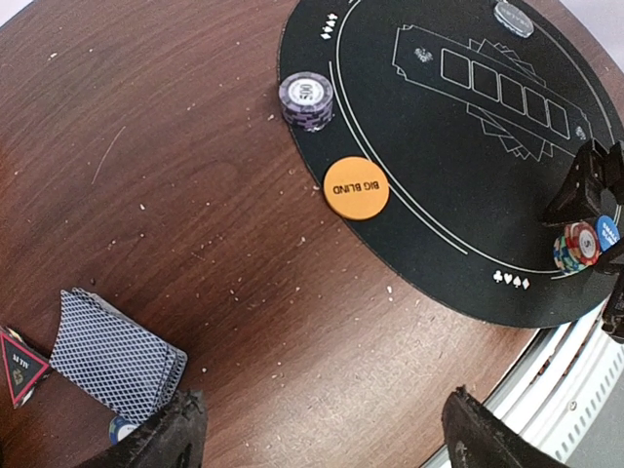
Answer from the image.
(1) how far left or right do the fingers have to go to be in line with the orange BIG BLIND disc at pixel <356, 187>
In centimetres, please. No need to be exact.
Solution: 2 to the right
(2) How far away from the viewer does the orange BIG BLIND disc at pixel <356, 187> sit (centimetres)? No need to be exact. Just the number.
Solution: 24
